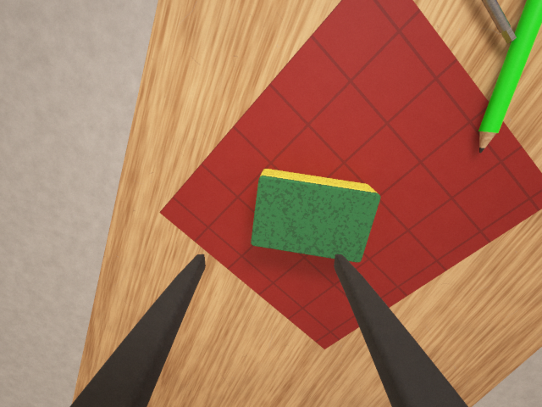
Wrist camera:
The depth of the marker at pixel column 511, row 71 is 19 cm.
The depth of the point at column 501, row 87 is 20 cm.
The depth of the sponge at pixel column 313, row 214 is 22 cm.
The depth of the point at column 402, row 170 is 23 cm.
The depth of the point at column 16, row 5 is 101 cm.
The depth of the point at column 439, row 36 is 20 cm.
